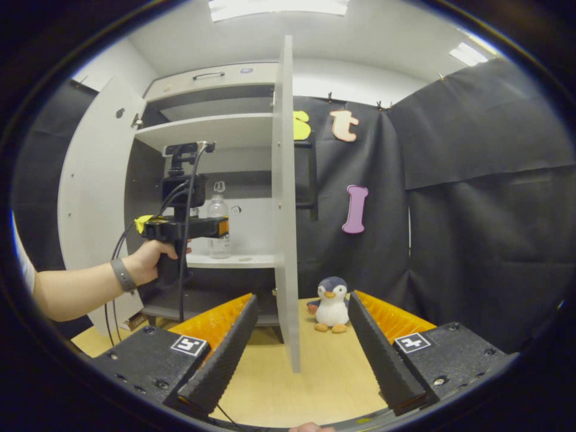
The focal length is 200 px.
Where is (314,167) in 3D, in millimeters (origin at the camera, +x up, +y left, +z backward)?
(79, -36, -262)

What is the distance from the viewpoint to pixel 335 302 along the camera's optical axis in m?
0.63

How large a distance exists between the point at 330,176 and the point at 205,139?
2.252 ft

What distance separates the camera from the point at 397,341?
62 millimetres

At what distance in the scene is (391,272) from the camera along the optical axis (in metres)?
1.05

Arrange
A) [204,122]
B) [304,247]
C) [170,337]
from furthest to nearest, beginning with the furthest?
[304,247], [204,122], [170,337]

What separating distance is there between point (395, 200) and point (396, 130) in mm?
542

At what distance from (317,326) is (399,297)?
0.77 metres

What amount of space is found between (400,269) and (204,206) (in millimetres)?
1190

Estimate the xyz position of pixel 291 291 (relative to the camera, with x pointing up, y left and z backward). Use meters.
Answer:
(-0.110, -0.004, -0.228)

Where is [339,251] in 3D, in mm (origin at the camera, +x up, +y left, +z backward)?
(-223, -287, -1034)

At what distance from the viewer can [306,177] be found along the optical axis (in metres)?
1.01

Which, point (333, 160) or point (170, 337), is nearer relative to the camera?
point (170, 337)

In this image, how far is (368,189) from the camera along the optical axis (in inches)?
40.65

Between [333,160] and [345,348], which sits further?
[333,160]

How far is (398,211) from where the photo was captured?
3.373 ft

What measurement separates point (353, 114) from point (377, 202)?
0.67 meters

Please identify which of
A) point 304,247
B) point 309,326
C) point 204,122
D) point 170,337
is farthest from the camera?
point 304,247

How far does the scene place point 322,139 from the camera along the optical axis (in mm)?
1036

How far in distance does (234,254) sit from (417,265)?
106.2cm

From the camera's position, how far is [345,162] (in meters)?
1.04

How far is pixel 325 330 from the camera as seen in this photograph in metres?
0.64

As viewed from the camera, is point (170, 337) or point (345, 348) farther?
point (345, 348)
